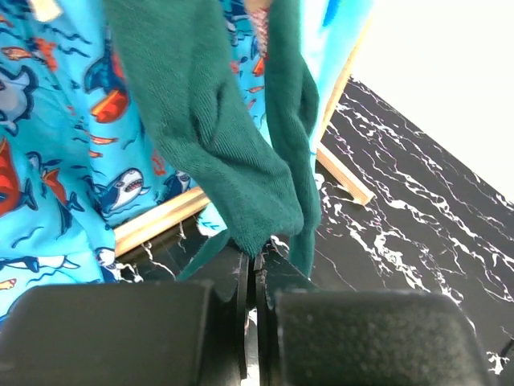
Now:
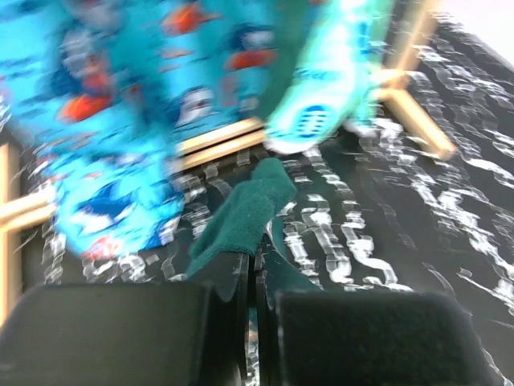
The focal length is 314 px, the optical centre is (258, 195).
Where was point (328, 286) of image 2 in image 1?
hidden
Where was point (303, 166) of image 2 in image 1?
hidden
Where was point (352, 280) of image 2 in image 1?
hidden
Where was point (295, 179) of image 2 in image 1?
hidden
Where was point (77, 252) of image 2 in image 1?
out of view
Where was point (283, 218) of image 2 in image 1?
hidden
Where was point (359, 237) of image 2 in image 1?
hidden
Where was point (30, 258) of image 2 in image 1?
out of view
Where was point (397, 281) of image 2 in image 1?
hidden
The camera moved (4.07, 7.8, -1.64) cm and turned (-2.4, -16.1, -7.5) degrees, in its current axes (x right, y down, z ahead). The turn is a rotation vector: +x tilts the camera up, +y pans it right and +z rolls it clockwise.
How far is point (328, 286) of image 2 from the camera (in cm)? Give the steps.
Match in image 1: hidden, so can't triangulate
Estimated depth ≈ 36.6 cm
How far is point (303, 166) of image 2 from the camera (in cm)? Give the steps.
Match in image 1: hidden, so can't triangulate
Estimated depth ≈ 44.9 cm
